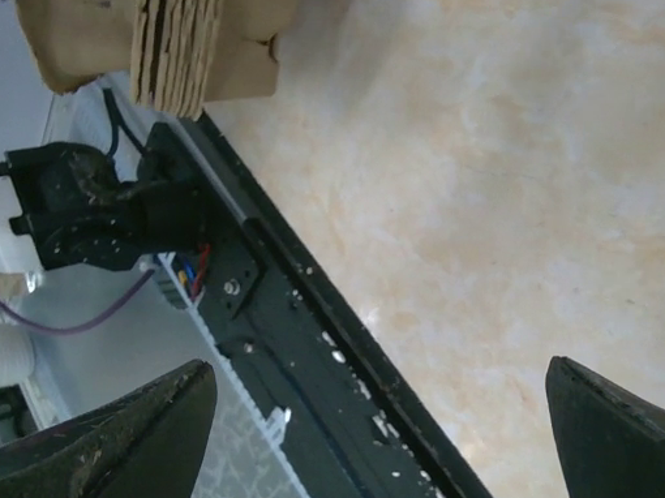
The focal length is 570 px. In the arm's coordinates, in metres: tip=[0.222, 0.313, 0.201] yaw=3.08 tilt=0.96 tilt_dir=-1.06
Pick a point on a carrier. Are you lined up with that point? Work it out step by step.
Carrier: pixel (155, 28)
Spot straight below the gripper: (605, 301)
Gap right in the picture ≈ -0.183 m
Gap up in the picture ≈ 0.137 m
Picture right, in the arm's axes = (cos(yaw), sin(yaw)) = (cos(3.08), sin(3.08)) = (-0.998, 0.062)
Picture up, in the arm's axes = (-sin(yaw), cos(yaw)) = (-0.062, -0.998)
Move = gap right · picture right + gap up · picture up = -0.183 · (-0.998, 0.062) + 0.137 · (-0.062, -0.998) = (0.174, -0.148) m
Goal = tip + move = (0.222, 0.313) + (0.174, -0.148) = (0.396, 0.165) m
Length of the move = √(0.174² + (-0.148)²) = 0.228 m
Lined up (within 0.02 m)? 0.228 ≥ 0.02, so no
